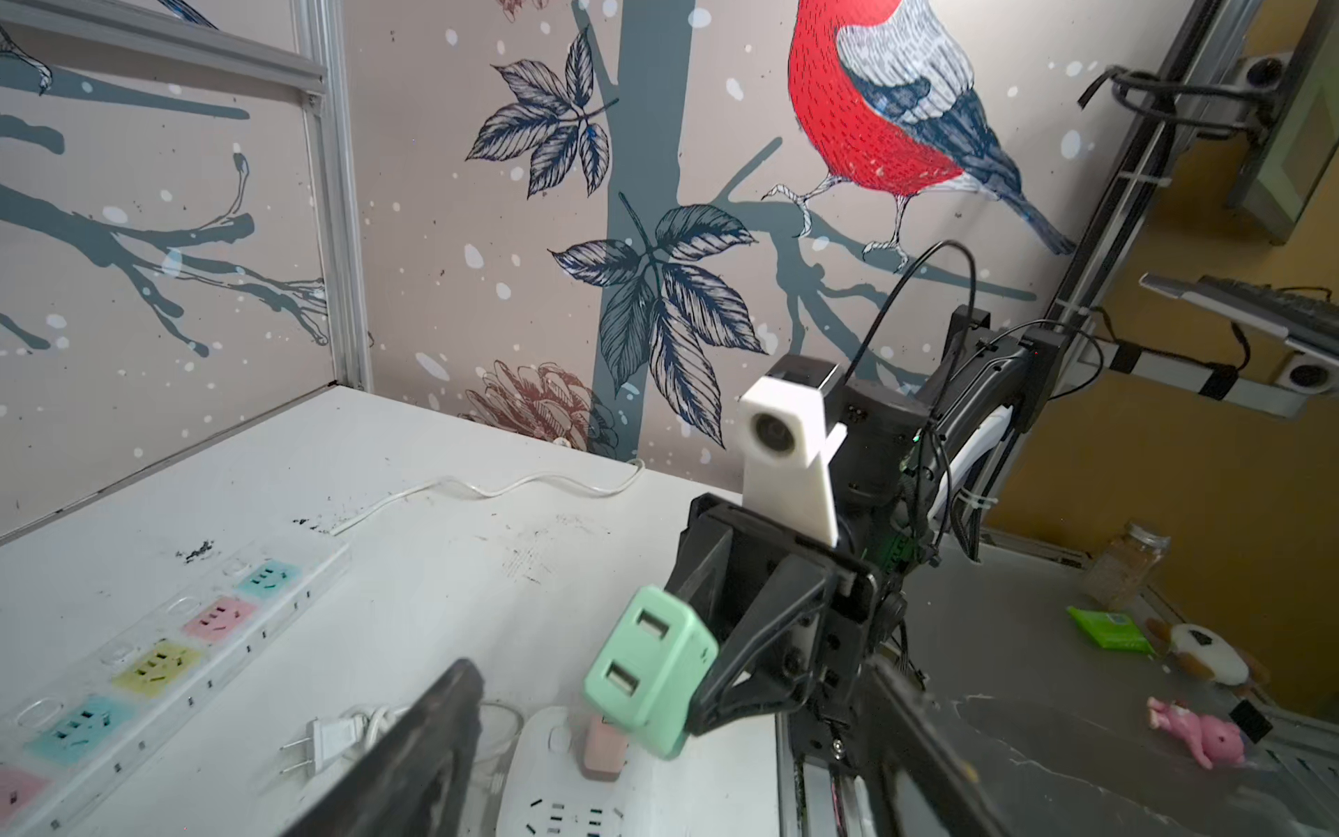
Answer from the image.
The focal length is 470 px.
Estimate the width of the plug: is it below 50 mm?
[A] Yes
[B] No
A
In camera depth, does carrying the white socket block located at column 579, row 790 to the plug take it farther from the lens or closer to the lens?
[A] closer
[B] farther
A
